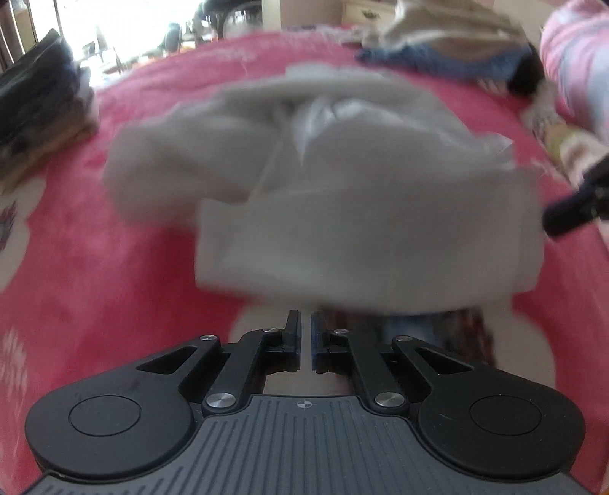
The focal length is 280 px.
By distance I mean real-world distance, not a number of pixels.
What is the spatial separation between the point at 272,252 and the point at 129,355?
12.5 cm

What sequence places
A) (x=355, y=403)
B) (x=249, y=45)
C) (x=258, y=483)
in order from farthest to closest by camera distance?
(x=249, y=45) → (x=355, y=403) → (x=258, y=483)

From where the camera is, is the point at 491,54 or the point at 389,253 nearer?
the point at 389,253

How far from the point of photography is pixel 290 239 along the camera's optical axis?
16.0 centimetres

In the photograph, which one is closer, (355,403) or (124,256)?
(355,403)

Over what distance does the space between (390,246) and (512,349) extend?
135 mm

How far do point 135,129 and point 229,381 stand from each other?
17.2 cm

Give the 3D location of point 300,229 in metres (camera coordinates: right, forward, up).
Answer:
(-0.003, 0.158, 0.012)

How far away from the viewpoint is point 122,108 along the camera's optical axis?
0.389 meters

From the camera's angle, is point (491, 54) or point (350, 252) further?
point (491, 54)

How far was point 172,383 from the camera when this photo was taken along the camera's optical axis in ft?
0.213

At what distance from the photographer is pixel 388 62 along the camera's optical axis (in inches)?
19.36

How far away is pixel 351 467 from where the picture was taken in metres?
0.042

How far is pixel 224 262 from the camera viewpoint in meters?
0.167

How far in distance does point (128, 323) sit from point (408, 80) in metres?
0.561

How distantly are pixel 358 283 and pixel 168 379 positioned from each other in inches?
4.65

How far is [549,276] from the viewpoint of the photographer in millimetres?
195

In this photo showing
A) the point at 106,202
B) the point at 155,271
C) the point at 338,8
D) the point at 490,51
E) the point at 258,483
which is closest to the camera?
the point at 258,483

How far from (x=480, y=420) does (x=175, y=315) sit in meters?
0.185

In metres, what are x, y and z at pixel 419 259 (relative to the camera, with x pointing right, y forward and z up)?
(0.066, 0.156, -0.006)

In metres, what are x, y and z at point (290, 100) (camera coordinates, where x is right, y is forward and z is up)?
(-0.010, 0.171, 0.099)

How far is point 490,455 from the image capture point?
3.7 centimetres

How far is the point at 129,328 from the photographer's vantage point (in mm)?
171
